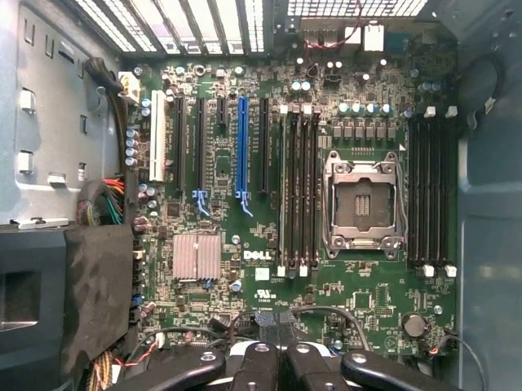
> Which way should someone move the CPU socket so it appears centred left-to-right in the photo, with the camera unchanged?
left
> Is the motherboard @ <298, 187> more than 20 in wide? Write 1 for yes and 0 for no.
0
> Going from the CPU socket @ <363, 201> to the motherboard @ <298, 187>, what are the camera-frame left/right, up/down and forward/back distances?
left 2.5 in, up 0.5 in, forward 0.1 in
